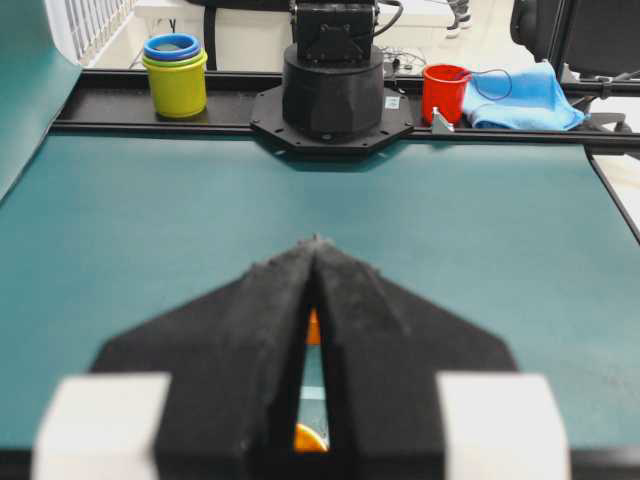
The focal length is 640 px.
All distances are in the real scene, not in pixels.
As the crow flies, the spot at pixel 114,310 to the spot at pixel 148,172 is 23.4 cm.
The spot at pixel 292,158 lies at roughly 74.1 cm from the camera.
The Euclidean distance from the spot at pixel 292,158 to the spot at pixel 206,177 measures 10.5 cm.
From the viewpoint of this photo, the spot at pixel 63,272 is 55.9 cm away.
The range from the camera to the spot at pixel 206,177 is 70.2 cm.
The actual distance between the spot at pixel 106,49 and the spot at pixel 14,334 is close to 95.6 cm.
The estimated depth of the spot at pixel 114,310 from the camera is 51.8 cm.
